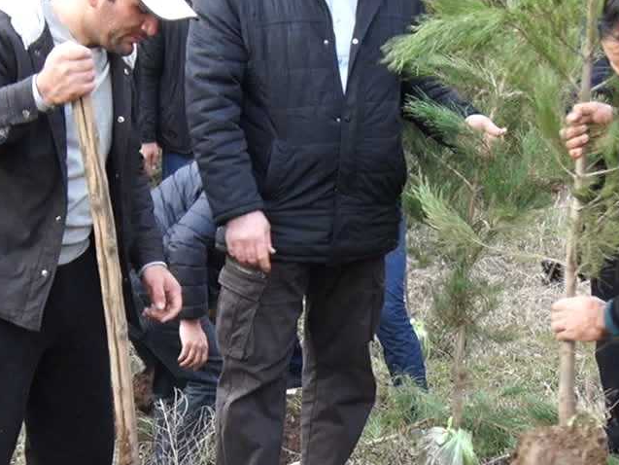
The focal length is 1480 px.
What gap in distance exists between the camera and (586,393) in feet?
20.7

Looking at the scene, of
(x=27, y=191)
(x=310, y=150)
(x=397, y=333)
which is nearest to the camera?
(x=27, y=191)

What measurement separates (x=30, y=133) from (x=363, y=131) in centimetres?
119

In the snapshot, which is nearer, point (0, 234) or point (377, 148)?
point (0, 234)

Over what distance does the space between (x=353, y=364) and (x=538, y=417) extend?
1.04 metres

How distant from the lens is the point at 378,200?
4593 millimetres

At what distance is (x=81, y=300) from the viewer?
3.99 m

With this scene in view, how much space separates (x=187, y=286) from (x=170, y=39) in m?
1.07

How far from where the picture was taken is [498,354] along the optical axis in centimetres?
750

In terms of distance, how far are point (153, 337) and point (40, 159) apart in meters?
2.23

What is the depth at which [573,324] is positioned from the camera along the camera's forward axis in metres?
3.61

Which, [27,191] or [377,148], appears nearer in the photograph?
[27,191]

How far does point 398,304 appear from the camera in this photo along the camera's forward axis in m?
6.29

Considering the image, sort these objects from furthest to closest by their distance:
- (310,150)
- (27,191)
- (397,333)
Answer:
(397,333) > (310,150) > (27,191)

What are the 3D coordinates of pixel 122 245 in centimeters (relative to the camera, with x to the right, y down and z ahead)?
(-54, 4, 429)

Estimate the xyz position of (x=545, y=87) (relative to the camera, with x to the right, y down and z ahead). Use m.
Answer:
(0.69, -0.42, 4.29)

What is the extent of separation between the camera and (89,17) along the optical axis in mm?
3759

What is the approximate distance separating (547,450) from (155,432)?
7.69 feet

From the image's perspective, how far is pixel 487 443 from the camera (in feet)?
17.8

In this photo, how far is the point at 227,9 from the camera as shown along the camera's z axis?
4.47 metres

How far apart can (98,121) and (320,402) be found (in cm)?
132

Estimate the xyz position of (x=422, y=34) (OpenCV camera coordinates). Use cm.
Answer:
(33, -58, 429)

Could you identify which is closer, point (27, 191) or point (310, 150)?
point (27, 191)
